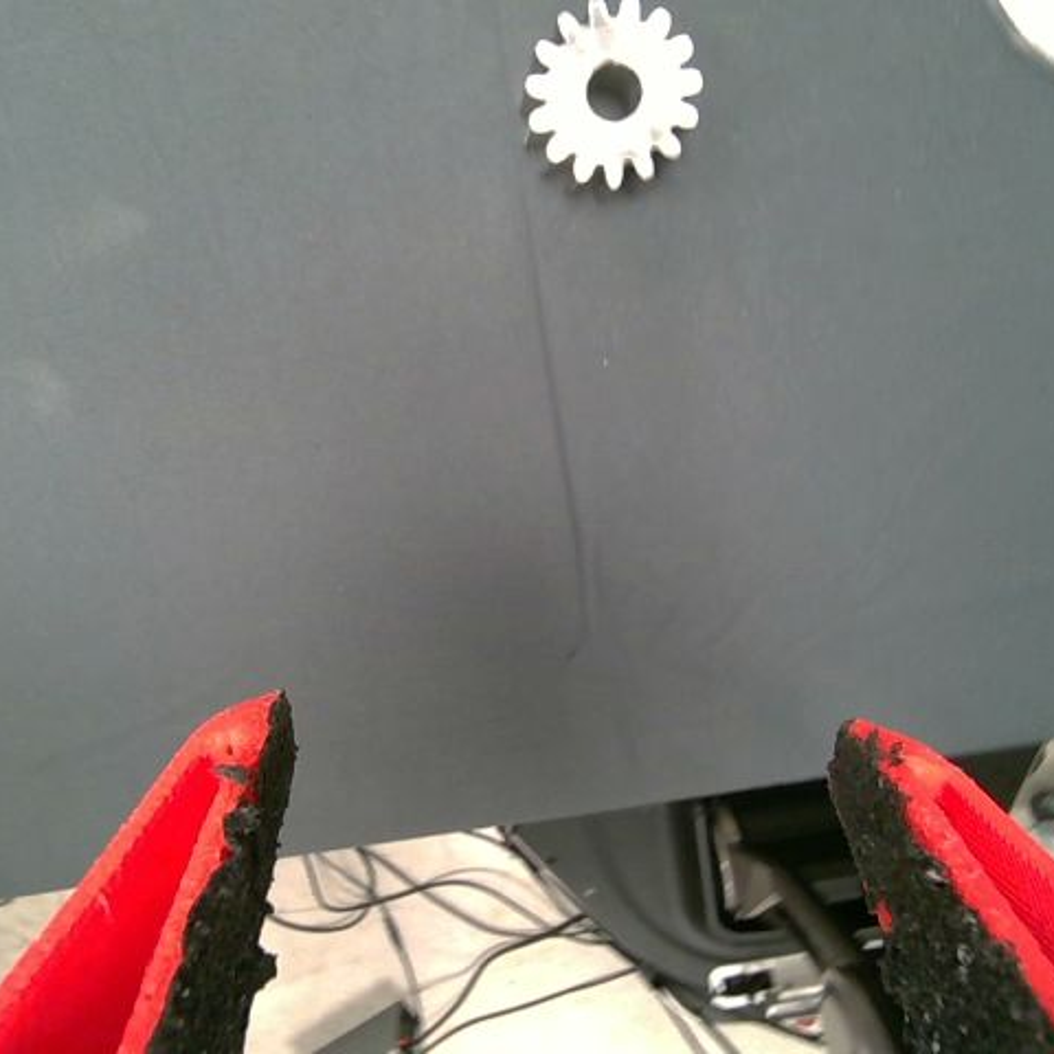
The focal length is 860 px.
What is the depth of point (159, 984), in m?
0.060
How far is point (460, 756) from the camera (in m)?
0.340
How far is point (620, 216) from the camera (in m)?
0.287
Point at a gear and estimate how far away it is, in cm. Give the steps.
Position in the image: (624, 60)
Opposite edges: (528, 95), (692, 95)
Apparent size = 692 - 528 = 164 px
Real size ≈ 5.3 cm
Distance = focal length · real size / apparent size = 860 · 5.3 / 164 = 27.8 cm
